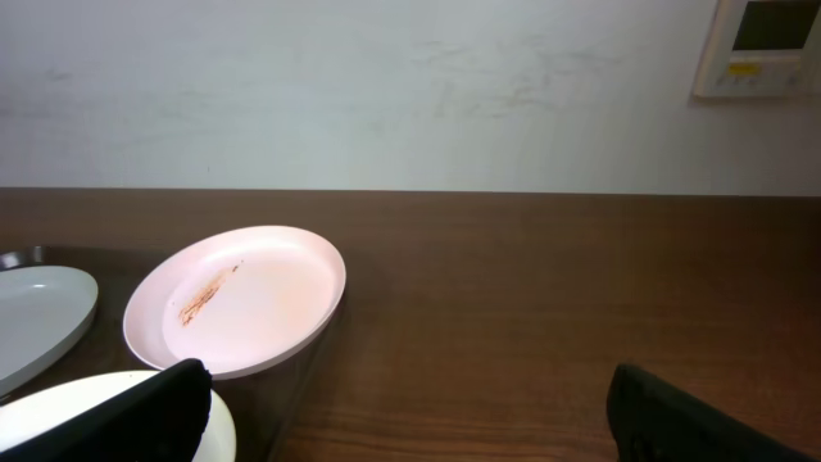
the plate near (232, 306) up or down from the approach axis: down
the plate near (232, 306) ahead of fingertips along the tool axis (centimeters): 24.7
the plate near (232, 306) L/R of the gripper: left
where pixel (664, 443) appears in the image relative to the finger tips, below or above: below
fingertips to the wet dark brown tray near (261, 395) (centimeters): left 10.7 / down 16.5 / forward 15.2
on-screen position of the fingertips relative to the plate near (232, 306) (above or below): below
